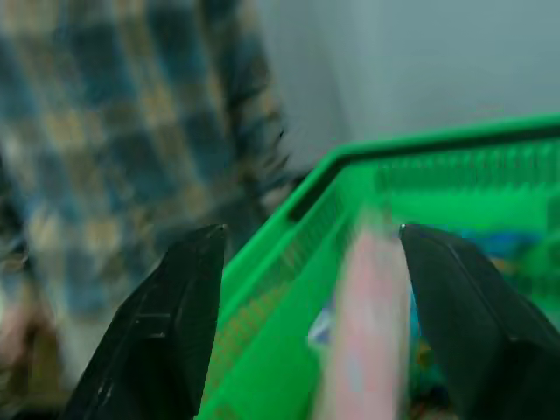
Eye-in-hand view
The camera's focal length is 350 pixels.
Input: Does the spot at <423, 323> sit beyond the 6 in mark from the camera?
A) No B) Yes
Output: A) No
Input: Range to the spot at <538, 159>?
A) 11.6 in B) 5.8 in
Output: A) 11.6 in
Input: Camera distance of the spot at <333, 193>?
A) 28.8 in B) 4.5 in C) 15.6 in D) 8.4 in
Output: C) 15.6 in
Input: depth from camera for the spot at <219, 103>
A) 74.4 in B) 21.9 in C) 11.9 in D) 40.4 in
Output: B) 21.9 in
Input: Find the distance between the spot at <297, 337> and the camera.
A) 6.4 in B) 3.0 in C) 27.9 in D) 13.3 in
Output: D) 13.3 in
